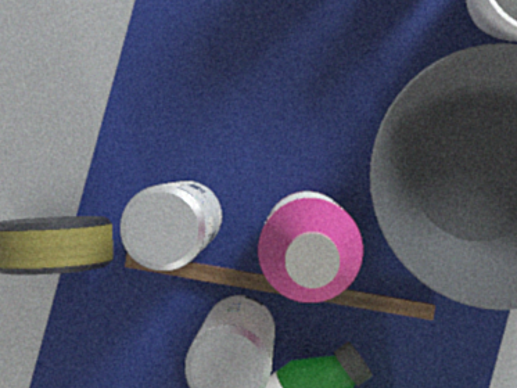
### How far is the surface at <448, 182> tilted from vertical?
90°

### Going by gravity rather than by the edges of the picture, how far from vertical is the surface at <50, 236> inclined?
76°

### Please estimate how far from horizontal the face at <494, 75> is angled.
60°

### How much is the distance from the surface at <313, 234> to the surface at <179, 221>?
0.10 m

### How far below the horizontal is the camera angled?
87°

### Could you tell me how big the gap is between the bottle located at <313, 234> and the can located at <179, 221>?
0.03 m

